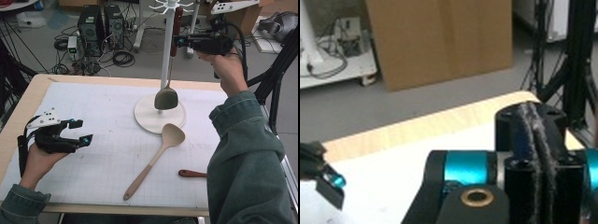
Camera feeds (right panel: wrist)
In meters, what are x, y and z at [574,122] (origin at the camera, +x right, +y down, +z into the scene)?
(0.546, 0.046, 1.624)

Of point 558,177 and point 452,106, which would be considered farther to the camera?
point 452,106

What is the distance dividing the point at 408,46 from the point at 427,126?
1319 millimetres

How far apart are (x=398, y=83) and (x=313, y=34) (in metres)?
0.566

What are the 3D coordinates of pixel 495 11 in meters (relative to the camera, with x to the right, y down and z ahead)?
(0.247, -0.532, 2.028)

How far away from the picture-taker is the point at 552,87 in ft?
5.077

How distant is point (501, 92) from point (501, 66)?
0.275m

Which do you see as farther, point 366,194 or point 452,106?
point 452,106

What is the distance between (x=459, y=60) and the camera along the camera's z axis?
2126 mm

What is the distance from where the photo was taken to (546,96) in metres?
1.563

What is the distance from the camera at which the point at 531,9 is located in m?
2.309

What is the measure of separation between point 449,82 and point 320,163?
1716 mm

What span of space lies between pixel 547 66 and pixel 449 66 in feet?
1.834

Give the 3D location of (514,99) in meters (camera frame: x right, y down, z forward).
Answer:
(0.141, -0.026, 0.815)

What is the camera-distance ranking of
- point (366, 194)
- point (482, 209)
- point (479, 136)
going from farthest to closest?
1. point (479, 136)
2. point (366, 194)
3. point (482, 209)

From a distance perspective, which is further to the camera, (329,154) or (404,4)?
(404,4)

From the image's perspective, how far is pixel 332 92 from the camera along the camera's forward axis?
2.166 m

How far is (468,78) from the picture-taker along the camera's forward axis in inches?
84.79

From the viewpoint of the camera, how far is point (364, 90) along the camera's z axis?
2.154 meters

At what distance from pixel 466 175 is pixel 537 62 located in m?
1.480

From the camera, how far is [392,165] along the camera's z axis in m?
0.663

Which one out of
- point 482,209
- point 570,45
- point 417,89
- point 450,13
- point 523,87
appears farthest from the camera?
point 417,89

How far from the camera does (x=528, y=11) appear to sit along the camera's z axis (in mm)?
2362
